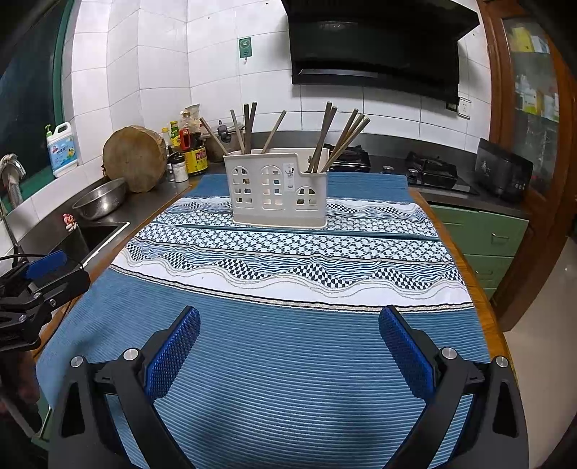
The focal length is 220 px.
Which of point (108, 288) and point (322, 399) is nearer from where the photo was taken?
point (322, 399)

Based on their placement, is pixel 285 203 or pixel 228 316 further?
pixel 285 203

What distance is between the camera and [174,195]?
2.352 ft

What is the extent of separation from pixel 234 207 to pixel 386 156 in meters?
0.974

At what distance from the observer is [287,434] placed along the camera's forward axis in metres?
0.150

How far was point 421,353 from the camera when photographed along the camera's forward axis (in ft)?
0.214

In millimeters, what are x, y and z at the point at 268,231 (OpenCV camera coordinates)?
(-36, -27, 431)

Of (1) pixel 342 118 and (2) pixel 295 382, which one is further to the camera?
(1) pixel 342 118

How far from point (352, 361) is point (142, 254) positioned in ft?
1.385

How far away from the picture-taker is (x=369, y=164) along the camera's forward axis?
0.836 metres

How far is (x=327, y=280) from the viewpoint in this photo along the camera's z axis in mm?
314

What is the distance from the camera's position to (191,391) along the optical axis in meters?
0.185

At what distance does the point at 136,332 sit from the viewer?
0.797 feet

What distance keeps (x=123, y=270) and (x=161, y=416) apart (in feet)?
1.011

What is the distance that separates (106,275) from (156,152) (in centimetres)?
55.9

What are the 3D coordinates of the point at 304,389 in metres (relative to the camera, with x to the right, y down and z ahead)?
(0.017, 0.144, 0.189)

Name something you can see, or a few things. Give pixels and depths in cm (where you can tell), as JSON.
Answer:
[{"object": "stove", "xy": [428, 169], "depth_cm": 80.1}, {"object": "black appliance", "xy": [503, 175]}]

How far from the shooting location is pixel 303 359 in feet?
0.714
